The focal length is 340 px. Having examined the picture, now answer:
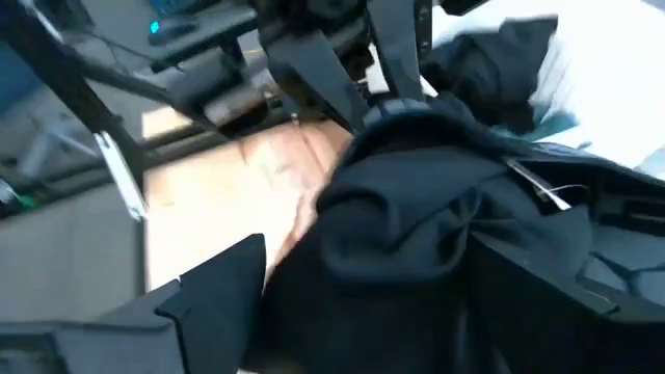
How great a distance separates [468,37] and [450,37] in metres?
0.028

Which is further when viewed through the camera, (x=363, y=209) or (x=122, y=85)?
(x=122, y=85)

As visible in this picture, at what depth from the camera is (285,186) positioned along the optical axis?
1.922 feet

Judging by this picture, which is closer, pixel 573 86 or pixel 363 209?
pixel 363 209

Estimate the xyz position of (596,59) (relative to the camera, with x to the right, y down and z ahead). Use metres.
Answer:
(0.359, -0.177, 0.458)

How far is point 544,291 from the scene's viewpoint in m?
0.070

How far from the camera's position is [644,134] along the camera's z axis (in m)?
0.433

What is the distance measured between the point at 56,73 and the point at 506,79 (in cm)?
61.0

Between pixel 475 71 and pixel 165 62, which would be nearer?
pixel 475 71

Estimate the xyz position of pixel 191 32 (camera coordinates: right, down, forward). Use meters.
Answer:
(-0.380, -0.403, 0.865)

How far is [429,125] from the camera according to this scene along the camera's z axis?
113 millimetres

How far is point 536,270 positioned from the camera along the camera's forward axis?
75 millimetres

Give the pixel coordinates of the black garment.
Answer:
(416, 209)

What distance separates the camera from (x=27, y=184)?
2.068 ft

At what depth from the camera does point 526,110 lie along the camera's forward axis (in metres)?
0.477

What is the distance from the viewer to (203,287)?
0.068 metres

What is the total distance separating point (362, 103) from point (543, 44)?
0.451 meters

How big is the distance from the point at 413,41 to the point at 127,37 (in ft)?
3.215
